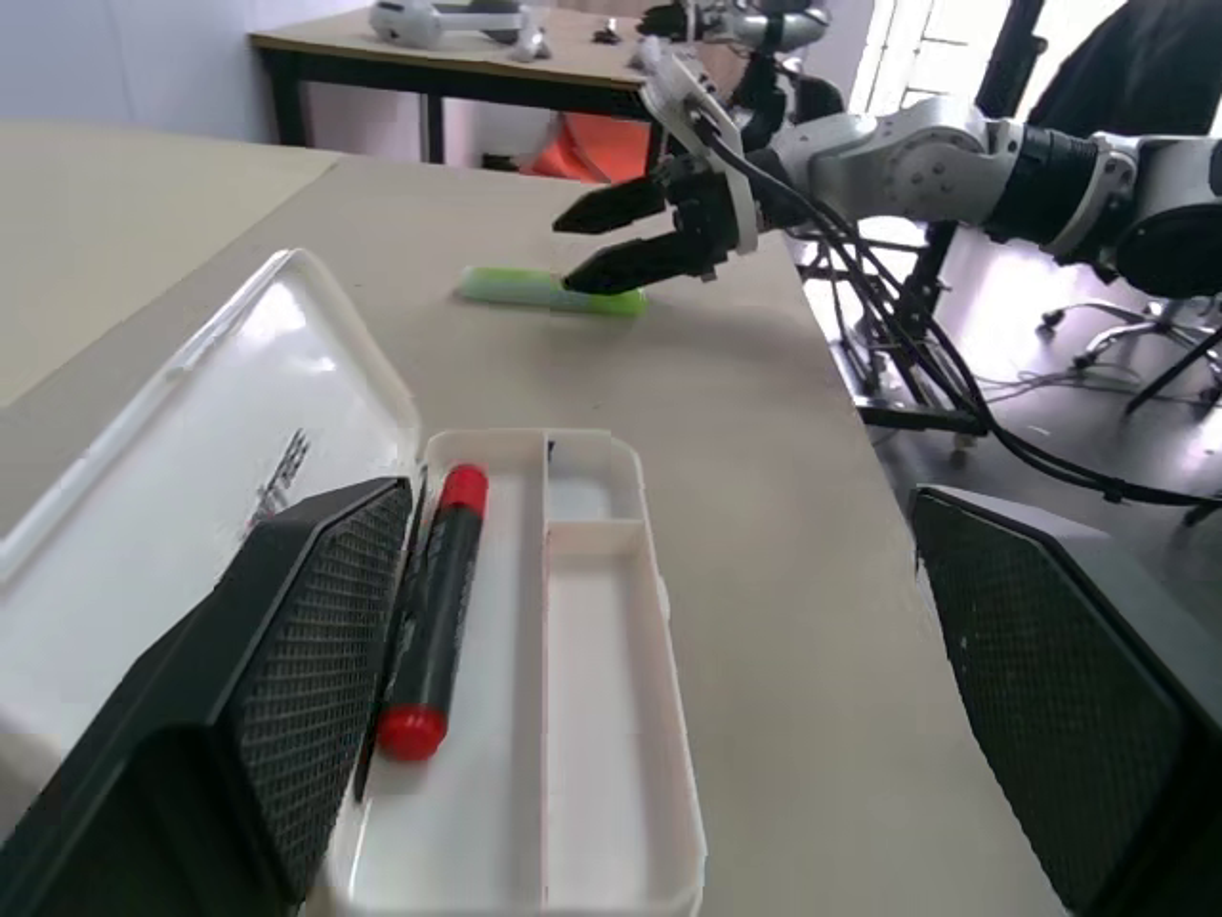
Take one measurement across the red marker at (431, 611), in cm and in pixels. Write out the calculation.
Actual size ≈ 1.7 cm
Edges: (411, 607), (465, 618)
Apparent size = sqrt((465 - 411)^2 + (618 - 607)^2) = 55 px
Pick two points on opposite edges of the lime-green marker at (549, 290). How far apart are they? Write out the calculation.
Actual size ≈ 11.1 cm
Edges: (463, 280), (645, 302)
Apparent size = sqrt((645 - 463)^2 + (302 - 280)^2) = 183 px
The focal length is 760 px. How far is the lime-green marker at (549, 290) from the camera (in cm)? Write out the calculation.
Distance = focal length * actual size / apparent size = 760 * 11.1 / 183 = 46.1 cm
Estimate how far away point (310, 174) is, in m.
0.648
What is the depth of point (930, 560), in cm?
9.8
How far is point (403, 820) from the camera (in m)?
0.189
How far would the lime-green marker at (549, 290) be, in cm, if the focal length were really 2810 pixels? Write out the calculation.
Distance = focal length * actual size / apparent size = 2810 * 11.1 / 183 = 170.4 cm
